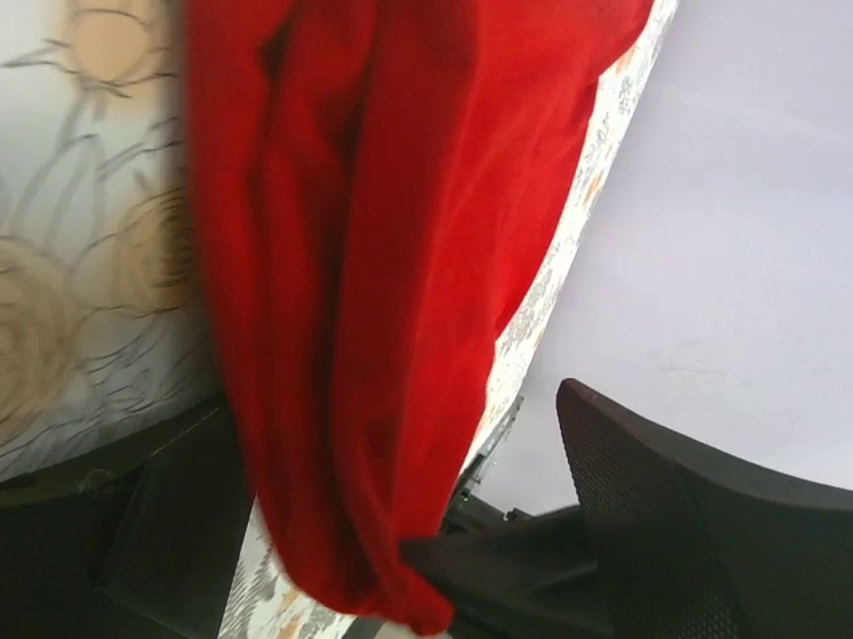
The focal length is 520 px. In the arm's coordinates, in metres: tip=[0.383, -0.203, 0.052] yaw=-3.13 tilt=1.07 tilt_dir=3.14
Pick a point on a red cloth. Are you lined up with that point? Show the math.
Red cloth: pixel (383, 156)
Spot straight below the gripper: (302, 336)
Gap right in the picture ≈ 0.004 m
Gap up in the picture ≈ 0.070 m
Picture right, in the arm's axes = (cos(yaw), sin(yaw)) = (cos(-3.13), sin(-3.13)) = (-1.000, -0.012)
Picture up, in the arm's axes = (-sin(yaw), cos(yaw)) = (0.012, -1.000)
Move = gap right × picture right + gap up × picture up = 0.004 × (-1.000, -0.012) + 0.070 × (0.012, -1.000) = (-0.003, -0.070) m
Target = tip + move = (0.383, -0.203) + (-0.003, -0.070) = (0.380, -0.273) m
Distance to move = √((-0.003)² + (-0.070)²) = 0.070 m
Lined up (within 0.02 m)? 0.070 ≥ 0.02, so no
